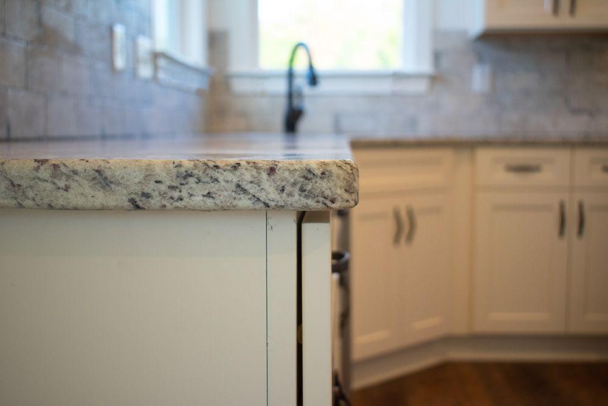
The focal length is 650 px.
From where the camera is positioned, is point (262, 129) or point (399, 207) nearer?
point (399, 207)

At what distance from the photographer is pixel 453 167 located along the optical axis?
101 inches

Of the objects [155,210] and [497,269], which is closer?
[155,210]

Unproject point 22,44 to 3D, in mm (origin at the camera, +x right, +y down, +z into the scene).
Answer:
(-549, -309, 1267)

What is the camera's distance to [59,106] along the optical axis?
1.44 meters

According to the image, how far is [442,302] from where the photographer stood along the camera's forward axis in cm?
257

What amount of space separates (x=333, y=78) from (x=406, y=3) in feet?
1.69

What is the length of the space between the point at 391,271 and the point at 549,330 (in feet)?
2.41

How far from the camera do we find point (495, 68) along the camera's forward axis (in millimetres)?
3191

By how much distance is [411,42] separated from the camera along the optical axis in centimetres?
320

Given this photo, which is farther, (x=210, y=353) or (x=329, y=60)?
(x=329, y=60)

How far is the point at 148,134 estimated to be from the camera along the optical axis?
2.15m

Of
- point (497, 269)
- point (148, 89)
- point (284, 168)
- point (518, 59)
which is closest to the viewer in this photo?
point (284, 168)

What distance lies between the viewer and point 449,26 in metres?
3.18

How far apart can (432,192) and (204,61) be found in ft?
4.27

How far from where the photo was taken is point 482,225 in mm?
2574

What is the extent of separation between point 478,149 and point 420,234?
41cm

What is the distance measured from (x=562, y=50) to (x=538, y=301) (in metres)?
1.32

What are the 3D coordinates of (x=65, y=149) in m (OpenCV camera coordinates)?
(-0.31, -0.07, 0.84)

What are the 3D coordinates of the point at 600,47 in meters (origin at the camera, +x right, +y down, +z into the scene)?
(1.44, -0.76, 3.17)

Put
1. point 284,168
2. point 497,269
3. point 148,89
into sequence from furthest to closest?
point 497,269 > point 148,89 > point 284,168

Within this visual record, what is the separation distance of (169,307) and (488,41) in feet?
9.64

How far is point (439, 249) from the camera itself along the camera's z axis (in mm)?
2527
